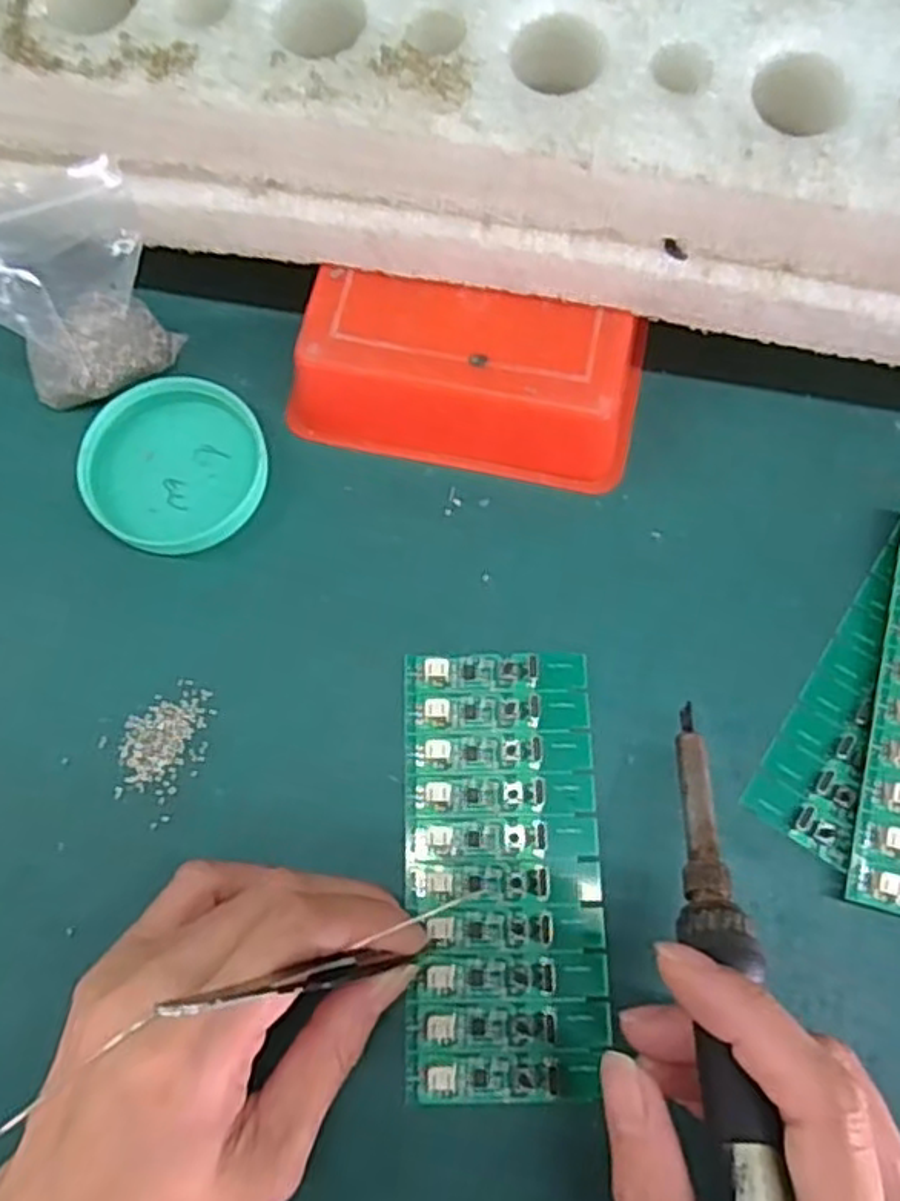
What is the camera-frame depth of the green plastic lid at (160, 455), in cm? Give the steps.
Edges: (75, 465), (268, 465)
Physical size parallel to the image plane ~ 7.3 cm
Size in the image = 268 - 75 = 193 px
Focal length ~ 870 px
Distance from the camera = focal length * physical size / size in the image = 870 * 7.3 / 193 = 32.9 cm
